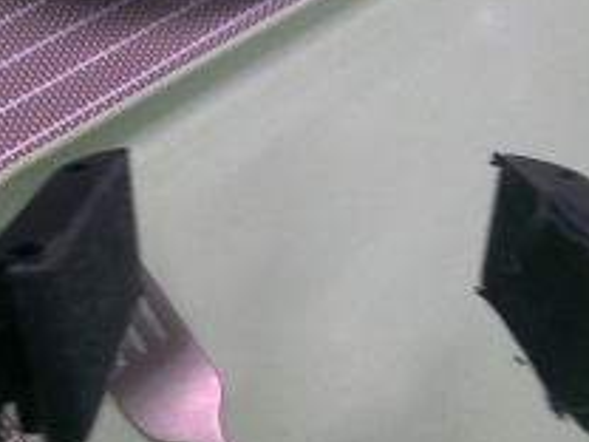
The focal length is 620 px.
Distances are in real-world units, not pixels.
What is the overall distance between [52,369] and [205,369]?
0.231 feet

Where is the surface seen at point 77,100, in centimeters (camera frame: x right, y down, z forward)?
(-6.1, -3.4, 17.2)

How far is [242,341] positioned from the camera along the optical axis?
0.153m

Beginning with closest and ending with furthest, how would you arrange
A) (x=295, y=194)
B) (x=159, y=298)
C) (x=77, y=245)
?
(x=77, y=245) < (x=159, y=298) < (x=295, y=194)

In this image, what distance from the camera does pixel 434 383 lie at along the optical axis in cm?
15.9

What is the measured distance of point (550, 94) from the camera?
207mm

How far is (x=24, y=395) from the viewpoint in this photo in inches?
3.22

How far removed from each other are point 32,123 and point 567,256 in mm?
139

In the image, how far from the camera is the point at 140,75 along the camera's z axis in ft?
0.589

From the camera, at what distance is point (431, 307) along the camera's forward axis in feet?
0.550

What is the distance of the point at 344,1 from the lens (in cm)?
19.7

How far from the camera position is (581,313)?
3.37 inches

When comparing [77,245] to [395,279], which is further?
[395,279]

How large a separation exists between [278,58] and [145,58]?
0.039 m

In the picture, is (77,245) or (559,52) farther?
(559,52)

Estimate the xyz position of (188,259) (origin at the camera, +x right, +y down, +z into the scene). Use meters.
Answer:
(-0.028, 0.010, 0.158)

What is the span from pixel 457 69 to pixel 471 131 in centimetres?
2.3

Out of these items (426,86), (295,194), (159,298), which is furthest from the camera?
(426,86)

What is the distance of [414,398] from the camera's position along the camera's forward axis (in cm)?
15.7

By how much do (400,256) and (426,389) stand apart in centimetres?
3.7

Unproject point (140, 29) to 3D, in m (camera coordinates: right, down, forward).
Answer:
(-0.046, -0.057, 0.186)

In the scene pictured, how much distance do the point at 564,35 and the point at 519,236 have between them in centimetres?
14.5

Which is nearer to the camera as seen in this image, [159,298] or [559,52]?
[159,298]
